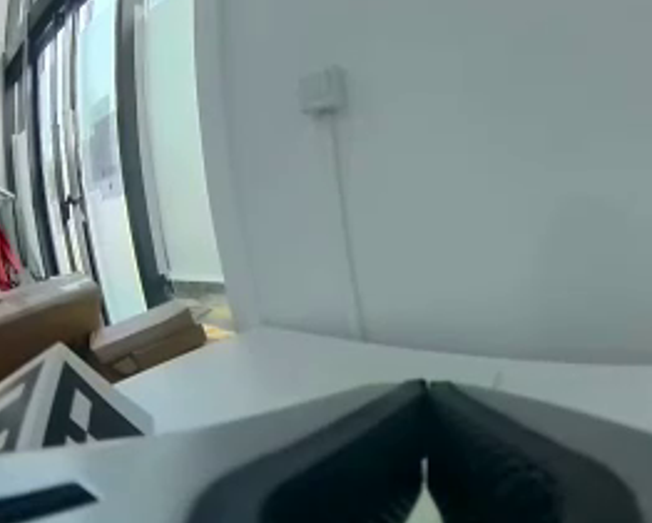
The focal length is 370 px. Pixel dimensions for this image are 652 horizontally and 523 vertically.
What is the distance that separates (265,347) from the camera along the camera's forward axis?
82.3cm

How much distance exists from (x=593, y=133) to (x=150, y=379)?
89.8 centimetres

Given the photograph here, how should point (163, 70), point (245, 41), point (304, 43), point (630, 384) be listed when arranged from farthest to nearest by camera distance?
1. point (163, 70)
2. point (245, 41)
3. point (304, 43)
4. point (630, 384)

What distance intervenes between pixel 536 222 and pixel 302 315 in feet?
1.794

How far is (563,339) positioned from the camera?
539 millimetres

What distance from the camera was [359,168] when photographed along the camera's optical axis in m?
0.695

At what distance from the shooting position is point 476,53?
20.09 inches

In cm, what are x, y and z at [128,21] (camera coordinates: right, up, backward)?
(-100.9, 107.6, -156.0)

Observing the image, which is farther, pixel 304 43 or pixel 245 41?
pixel 245 41

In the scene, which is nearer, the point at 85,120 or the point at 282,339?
the point at 282,339

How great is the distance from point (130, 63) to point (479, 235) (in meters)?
1.800

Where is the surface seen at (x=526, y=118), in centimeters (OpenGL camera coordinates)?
(30.3, 21.9, -49.1)

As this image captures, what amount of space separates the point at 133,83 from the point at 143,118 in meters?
0.176

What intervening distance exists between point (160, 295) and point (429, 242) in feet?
5.080

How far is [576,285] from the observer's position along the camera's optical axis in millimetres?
508

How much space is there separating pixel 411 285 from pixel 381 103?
34.1 cm

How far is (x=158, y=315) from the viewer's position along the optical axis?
1007mm

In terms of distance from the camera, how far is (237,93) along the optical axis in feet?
2.751

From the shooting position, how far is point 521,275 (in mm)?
560

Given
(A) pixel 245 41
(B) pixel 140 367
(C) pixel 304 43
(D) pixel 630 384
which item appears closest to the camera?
(D) pixel 630 384

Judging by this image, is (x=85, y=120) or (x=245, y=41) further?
(x=85, y=120)

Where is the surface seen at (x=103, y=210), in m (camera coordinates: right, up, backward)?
(-1.261, 0.247, -2.073)

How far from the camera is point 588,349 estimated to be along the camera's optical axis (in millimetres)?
517
